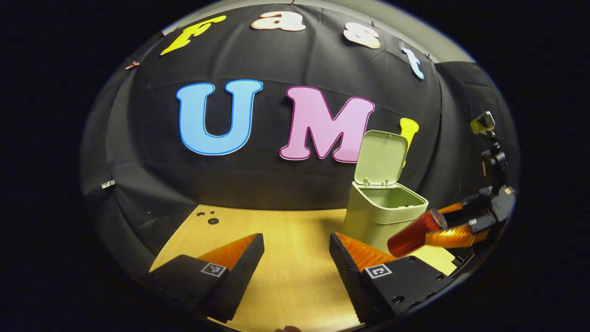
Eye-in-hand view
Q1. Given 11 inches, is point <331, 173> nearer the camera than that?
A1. No.

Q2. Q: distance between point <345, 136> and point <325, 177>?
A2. Estimated: 8.1 inches.

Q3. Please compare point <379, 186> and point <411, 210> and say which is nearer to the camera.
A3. It's point <411, 210>.

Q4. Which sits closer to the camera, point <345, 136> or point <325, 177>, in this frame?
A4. Point <345, 136>, by the look of it.

